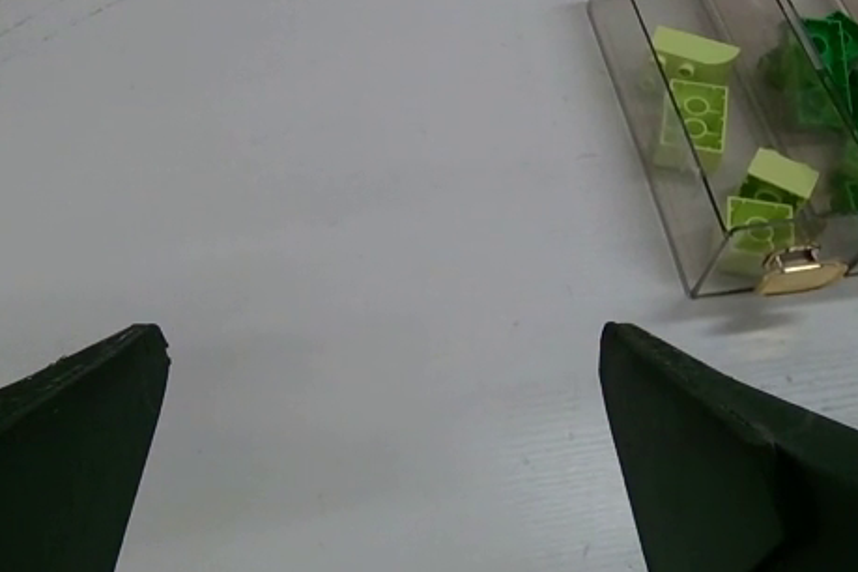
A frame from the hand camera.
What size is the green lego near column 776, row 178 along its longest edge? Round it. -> 3 cm
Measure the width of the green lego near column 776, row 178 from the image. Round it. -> 2 cm
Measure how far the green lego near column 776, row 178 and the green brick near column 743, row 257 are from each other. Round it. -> 6 cm
